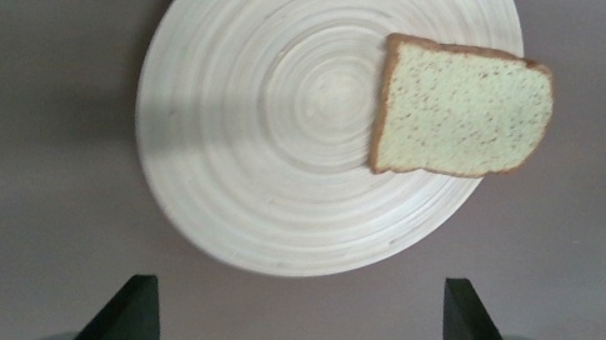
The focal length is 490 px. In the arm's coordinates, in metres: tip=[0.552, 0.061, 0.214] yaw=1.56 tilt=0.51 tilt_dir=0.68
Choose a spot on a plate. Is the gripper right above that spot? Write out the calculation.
Plate: at (259, 86)
Going straight down, the gripper lands at: (220, 75)
Error right in the image ≈ 0.027 m
Error up in the image ≈ -0.017 m
Image right, in the arm's axes = (cos(yaw), sin(yaw)) = (cos(1.56), sin(1.56)) = (0.011, 1.000)
Image up, in the arm's axes = (-sin(yaw), cos(yaw)) = (-1.000, 0.011)
Move = error right * image right + error up * image up = 0.027 * (0.011, 1.000) + (-0.017) * (-1.000, 0.011) = (0.017, 0.027) m
Target = tip + move = (0.552, 0.061) + (0.017, 0.027) = (0.569, 0.088) m
Length of the move = sqrt(0.017^2 + 0.027^2) = 0.032 m
Lined up (within 0.02 m)? 0.032 >= 0.02, so no
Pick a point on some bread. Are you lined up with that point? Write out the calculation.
Bread: at (464, 111)
Going straight down, the gripper lands at: (220, 75)
Error right in the image ≈ 0.184 m
Error up in the image ≈ -0.053 m
Image right, in the arm's axes = (cos(yaw), sin(yaw)) = (cos(1.56), sin(1.56)) = (0.011, 1.000)
Image up, in the arm's axes = (-sin(yaw), cos(yaw)) = (-1.000, 0.011)
Move = error right * image right + error up * image up = 0.184 * (0.011, 1.000) + (-0.053) * (-1.000, 0.011) = (0.055, 0.183) m
Target = tip + move = (0.552, 0.061) + (0.055, 0.183) = (0.607, 0.244) m
Length of the move = sqrt(0.055^2 + 0.183^2) = 0.191 m
Lined up (within 0.02 m)? 0.191 >= 0.02, so no
